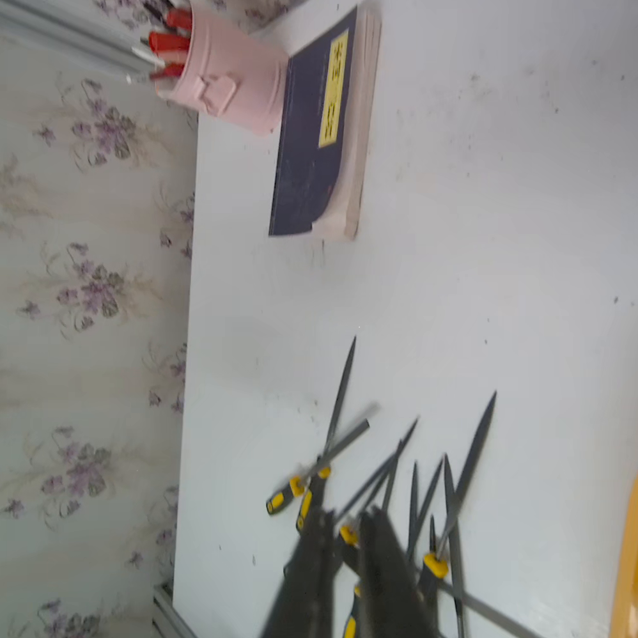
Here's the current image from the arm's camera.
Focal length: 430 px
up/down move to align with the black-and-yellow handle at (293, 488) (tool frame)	24.6 centimetres down.
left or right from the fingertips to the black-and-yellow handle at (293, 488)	Left.
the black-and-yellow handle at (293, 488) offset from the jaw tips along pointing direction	21.8 centimetres.
